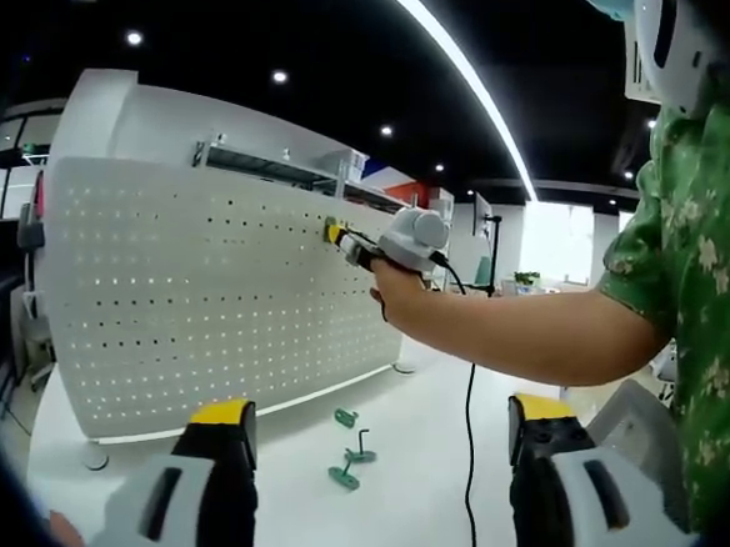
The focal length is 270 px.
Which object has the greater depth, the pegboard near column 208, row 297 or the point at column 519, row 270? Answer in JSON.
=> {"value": "point at column 519, row 270"}
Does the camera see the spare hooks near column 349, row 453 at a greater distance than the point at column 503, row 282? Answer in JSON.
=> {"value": false}
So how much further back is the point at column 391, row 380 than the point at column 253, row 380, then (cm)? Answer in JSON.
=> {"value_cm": 20.8}
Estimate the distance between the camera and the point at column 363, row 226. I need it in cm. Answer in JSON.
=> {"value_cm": 50.8}
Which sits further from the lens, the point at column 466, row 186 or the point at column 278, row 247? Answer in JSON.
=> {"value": "point at column 466, row 186"}
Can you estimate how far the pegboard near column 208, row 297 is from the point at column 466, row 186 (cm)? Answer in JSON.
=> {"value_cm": 563.3}
